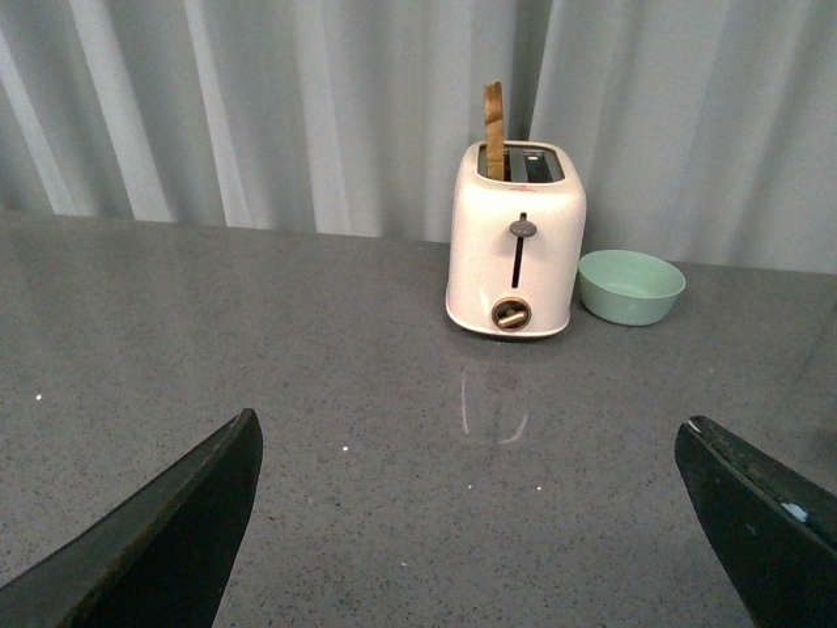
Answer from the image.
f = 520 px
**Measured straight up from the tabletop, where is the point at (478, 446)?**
The point at (478, 446) is 0.0 cm above the tabletop.

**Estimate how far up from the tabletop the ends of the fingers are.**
The fingertips are 24.1 cm off the tabletop.

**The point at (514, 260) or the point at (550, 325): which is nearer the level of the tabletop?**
The one that's lower is the point at (550, 325).

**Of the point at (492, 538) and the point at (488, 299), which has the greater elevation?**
Of the point at (492, 538) and the point at (488, 299), the point at (488, 299) is higher.

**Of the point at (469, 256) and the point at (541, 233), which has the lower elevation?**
The one that's lower is the point at (469, 256).

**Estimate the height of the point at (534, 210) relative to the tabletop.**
Relative to the tabletop, the height of the point at (534, 210) is 14.9 cm.

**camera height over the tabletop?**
The camera is 31.3 cm above the tabletop.

